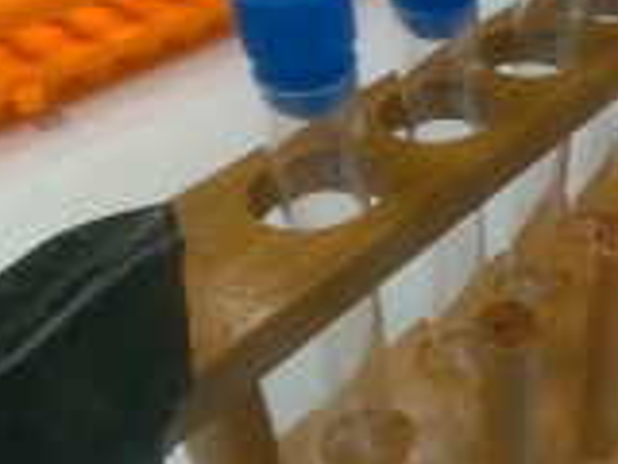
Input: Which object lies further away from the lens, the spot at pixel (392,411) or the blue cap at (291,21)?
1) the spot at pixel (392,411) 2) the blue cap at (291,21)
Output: 1
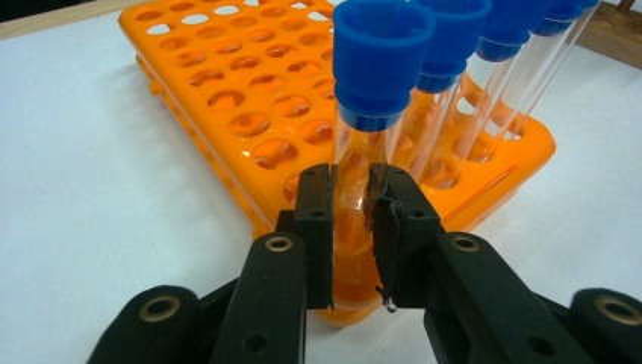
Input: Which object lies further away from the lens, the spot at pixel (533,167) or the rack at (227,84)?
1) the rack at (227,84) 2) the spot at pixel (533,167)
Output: 1
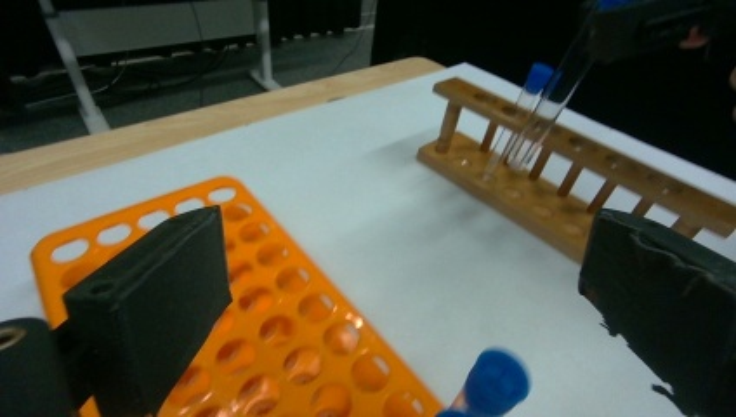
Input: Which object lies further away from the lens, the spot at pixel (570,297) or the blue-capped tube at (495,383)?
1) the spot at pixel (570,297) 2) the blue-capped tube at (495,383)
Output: 1
